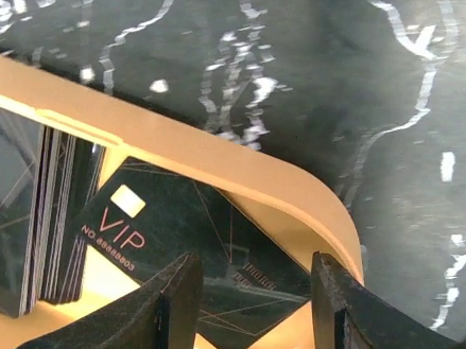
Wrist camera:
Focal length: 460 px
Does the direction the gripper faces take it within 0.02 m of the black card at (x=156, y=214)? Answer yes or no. no
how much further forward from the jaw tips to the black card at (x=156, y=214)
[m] 0.020 m
